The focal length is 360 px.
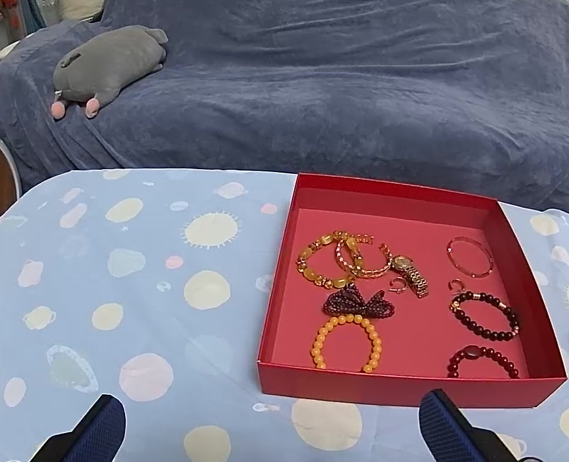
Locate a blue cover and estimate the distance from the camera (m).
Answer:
[357, 71], 1.042 m

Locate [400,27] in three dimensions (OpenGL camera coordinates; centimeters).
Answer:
(38.6, 69.5, -103.7)

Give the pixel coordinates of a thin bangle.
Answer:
[470,257]

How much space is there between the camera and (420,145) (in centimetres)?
82.5

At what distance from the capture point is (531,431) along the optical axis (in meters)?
0.212

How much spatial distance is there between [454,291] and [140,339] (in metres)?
0.304

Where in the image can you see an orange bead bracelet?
(347, 343)

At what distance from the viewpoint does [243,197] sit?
459mm

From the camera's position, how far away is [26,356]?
10.69 inches

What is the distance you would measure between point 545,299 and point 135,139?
0.960 m

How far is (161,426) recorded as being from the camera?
230 mm

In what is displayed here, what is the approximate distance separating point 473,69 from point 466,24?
0.196m

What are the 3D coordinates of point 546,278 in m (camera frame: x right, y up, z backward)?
(0.312, -0.042, -0.347)

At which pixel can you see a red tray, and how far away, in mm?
[404, 393], 226 mm

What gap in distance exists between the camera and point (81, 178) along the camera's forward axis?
0.532 meters

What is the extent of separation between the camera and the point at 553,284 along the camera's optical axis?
1.104 feet

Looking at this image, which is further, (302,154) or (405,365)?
(302,154)

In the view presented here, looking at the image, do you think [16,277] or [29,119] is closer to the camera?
[16,277]

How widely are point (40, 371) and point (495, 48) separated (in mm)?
1409

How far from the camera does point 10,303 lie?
323mm

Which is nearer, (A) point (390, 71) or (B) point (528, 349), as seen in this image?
(B) point (528, 349)

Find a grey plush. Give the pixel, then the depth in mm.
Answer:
(112, 62), 948 mm

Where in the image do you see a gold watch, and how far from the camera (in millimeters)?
(410, 274), 337 millimeters
